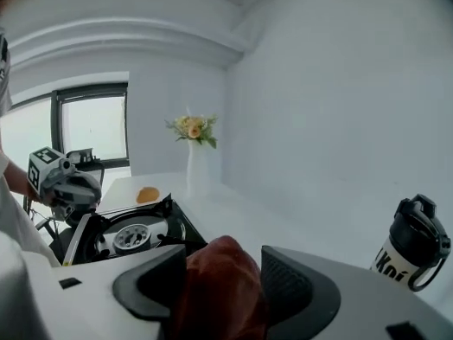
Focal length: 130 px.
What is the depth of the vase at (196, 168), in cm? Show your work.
Real size ≈ 9.2 cm
Opposite edges: (187, 168), (208, 168)
Size in pixels = 208 − 187 = 21 px
Depth = focal length × real size ÷ size in pixels = 130 × 9.2 ÷ 21 = 57.0 cm
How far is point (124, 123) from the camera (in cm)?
119.8
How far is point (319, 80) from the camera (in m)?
0.530
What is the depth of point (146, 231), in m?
0.214
